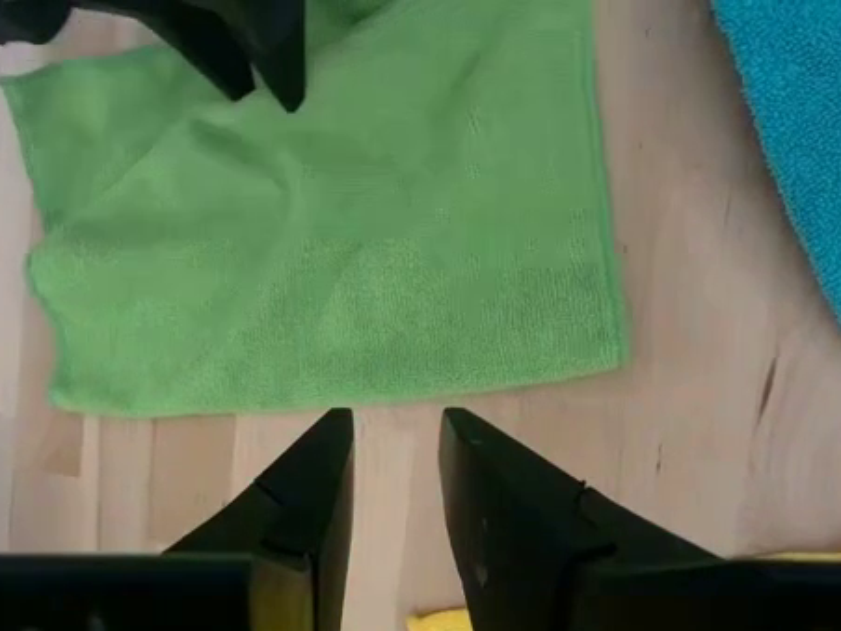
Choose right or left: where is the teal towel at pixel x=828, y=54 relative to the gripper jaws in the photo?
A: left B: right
B
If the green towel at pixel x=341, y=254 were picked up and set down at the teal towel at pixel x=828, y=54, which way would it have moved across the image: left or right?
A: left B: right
B
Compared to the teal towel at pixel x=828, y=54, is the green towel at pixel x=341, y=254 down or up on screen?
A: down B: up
A
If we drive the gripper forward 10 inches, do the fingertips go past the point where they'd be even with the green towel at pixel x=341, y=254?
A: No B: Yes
B
